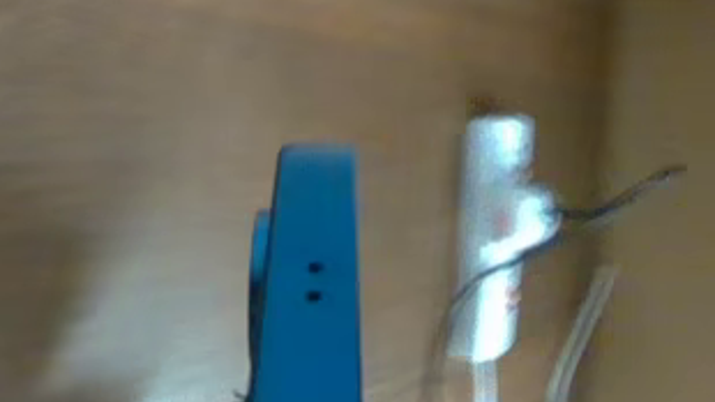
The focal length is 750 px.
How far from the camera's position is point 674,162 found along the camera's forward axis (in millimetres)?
953

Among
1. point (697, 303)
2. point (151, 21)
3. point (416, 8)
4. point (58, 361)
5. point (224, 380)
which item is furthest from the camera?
point (697, 303)

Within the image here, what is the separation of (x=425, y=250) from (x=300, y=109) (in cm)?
19.6

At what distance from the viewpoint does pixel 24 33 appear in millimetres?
295

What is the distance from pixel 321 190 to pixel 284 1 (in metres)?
0.340

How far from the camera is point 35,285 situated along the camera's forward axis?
312 millimetres

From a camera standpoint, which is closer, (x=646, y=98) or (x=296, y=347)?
(x=296, y=347)

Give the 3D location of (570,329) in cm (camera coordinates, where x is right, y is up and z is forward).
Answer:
(25.4, -15.3, 91.5)

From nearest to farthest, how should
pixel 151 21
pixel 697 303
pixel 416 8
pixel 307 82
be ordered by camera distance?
pixel 151 21 → pixel 307 82 → pixel 416 8 → pixel 697 303

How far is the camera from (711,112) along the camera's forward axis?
92.7cm

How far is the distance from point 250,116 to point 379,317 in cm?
20.4

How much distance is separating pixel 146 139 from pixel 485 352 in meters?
0.403

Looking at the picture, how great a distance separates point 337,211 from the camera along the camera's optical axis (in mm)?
105

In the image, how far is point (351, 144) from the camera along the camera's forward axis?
1.625 ft

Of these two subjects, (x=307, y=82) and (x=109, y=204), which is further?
(x=307, y=82)

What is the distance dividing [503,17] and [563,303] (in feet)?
1.222

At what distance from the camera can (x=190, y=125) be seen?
376mm

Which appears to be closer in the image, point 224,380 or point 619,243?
point 224,380

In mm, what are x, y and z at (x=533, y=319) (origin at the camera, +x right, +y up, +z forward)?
(187, -126, 814)

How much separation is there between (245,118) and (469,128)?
0.906ft

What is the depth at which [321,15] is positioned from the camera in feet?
1.494

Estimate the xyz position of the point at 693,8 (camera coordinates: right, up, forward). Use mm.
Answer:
(414, 239, 939)

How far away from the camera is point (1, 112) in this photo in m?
0.291
